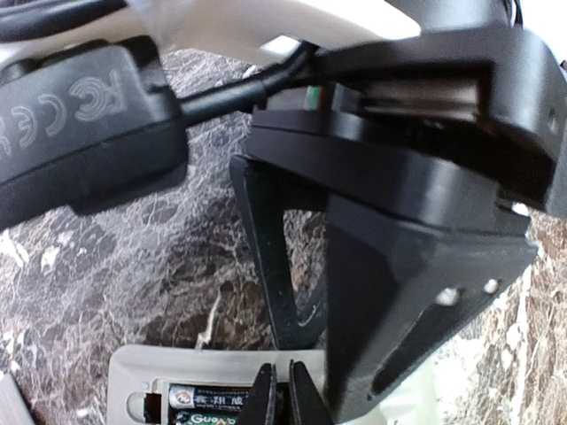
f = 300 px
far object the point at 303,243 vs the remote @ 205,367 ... The point at 303,243
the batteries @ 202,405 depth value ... 0.090 m
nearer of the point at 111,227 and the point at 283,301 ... The point at 283,301
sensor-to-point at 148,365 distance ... 0.098 m
